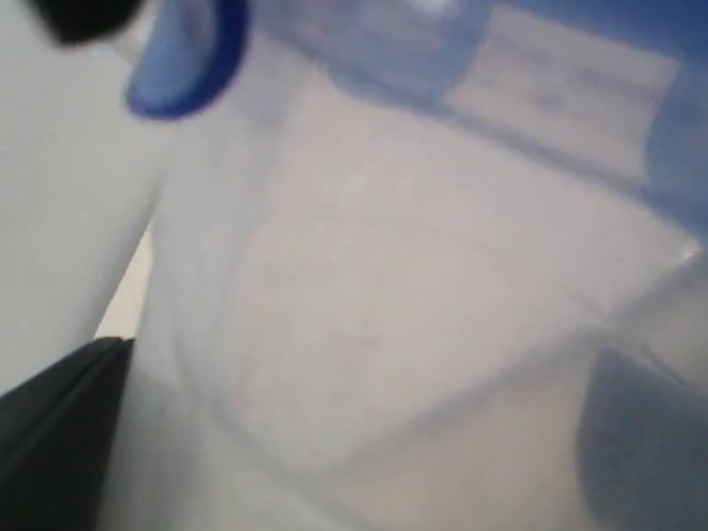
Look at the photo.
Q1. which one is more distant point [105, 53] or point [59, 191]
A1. point [105, 53]

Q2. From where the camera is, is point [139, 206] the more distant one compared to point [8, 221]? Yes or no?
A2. yes

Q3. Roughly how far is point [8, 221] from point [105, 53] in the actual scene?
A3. about 24.9 centimeters

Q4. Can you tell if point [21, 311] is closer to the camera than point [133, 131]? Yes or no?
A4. yes

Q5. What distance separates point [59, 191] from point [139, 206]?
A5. about 7.6 centimeters

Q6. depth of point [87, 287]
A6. about 55.3 centimeters

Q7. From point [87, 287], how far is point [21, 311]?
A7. about 6.0 centimeters

